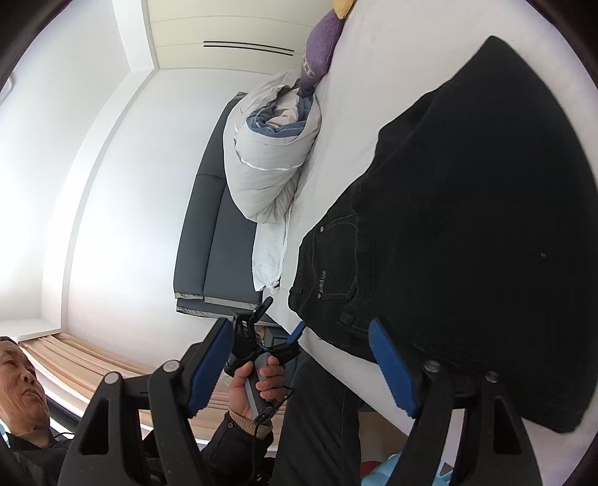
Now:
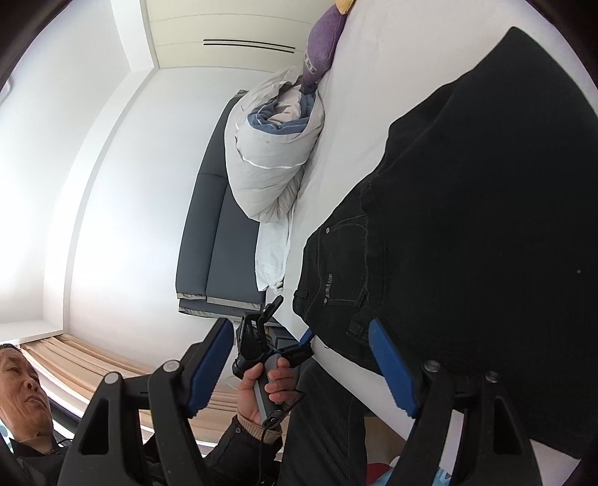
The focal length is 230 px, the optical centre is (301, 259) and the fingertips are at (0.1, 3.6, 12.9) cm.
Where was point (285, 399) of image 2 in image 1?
[275, 396]
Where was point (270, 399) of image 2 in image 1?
[261, 396]
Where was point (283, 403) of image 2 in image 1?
[273, 400]
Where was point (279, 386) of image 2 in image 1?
[270, 384]
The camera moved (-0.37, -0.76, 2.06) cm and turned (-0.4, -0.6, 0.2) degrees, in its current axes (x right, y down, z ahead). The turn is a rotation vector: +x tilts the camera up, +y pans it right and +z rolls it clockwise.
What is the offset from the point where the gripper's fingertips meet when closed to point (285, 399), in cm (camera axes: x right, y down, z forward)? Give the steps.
In image 1: (275, 396)
Lens distortion: too large to triangulate
Estimated depth ≈ 31.5 cm
Right of the camera ≈ -2.5 cm
Down from the camera ≈ 22.2 cm
Offset = (right, down, depth) − fingertips = (-2.5, 22.2, 31.5) − (0.1, 3.6, 12.9) = (-2.6, 18.6, 18.6) cm
Would closing now pinch that exact spot? no
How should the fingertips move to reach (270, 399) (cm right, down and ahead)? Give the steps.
In image 1: (261, 396)
Lens distortion: too large to triangulate
Estimated depth ≈ 31.4 cm
Right of the camera ≈ -4.8 cm
Down from the camera ≈ 22.2 cm
Offset = (right, down, depth) − fingertips = (-4.8, 22.2, 31.4) − (0.1, 3.6, 12.9) = (-4.9, 18.6, 18.5) cm
Would closing now pinch that exact spot? no
